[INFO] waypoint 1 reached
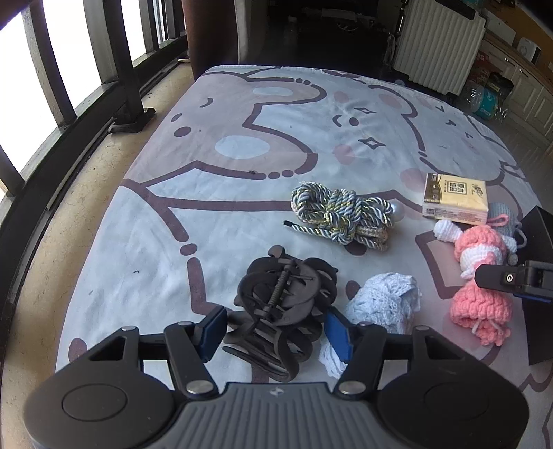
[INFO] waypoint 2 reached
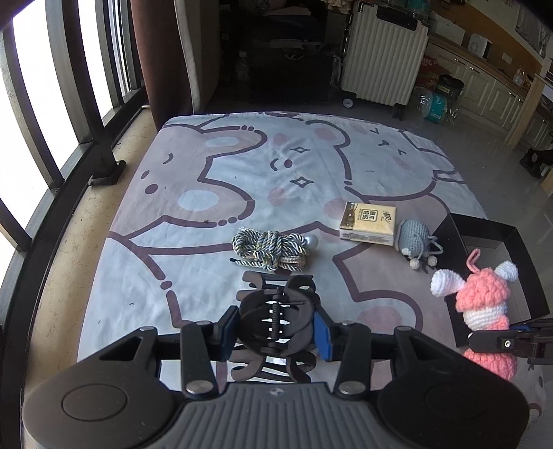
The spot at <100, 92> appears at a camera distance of 0.405 m.
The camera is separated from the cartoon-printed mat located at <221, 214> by 0.352 m.
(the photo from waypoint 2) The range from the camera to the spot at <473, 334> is 0.155 m.
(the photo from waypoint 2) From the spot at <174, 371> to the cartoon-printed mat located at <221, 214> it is 0.215 m.
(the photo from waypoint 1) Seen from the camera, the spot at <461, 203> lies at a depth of 0.202 m.
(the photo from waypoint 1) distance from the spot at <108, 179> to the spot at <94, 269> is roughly 0.202 m
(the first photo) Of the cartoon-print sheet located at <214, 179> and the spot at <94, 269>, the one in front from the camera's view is the spot at <94, 269>.
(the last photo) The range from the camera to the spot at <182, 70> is 0.434 m.
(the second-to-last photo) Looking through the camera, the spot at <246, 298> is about 0.139 m away.
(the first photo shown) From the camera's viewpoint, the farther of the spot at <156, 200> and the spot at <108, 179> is the spot at <108, 179>.
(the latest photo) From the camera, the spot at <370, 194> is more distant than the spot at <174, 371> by 0.168 m.
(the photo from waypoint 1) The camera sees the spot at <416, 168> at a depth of 0.277 m.
